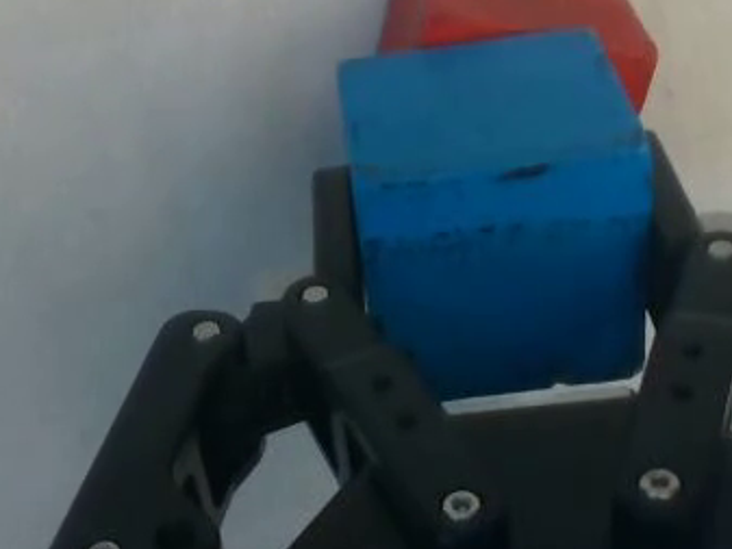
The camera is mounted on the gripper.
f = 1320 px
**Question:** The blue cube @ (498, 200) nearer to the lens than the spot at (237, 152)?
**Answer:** Yes

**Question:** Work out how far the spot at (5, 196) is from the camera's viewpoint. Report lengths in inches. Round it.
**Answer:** Close to 13 in.

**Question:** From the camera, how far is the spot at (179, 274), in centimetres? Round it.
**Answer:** Its depth is about 34 cm.

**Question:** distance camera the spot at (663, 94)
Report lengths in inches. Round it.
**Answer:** 13 in from the camera.

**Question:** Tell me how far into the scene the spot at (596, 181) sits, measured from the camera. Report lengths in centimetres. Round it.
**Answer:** It's 20 cm away.

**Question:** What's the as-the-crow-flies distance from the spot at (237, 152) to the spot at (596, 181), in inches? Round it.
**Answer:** That's roughly 6 in.

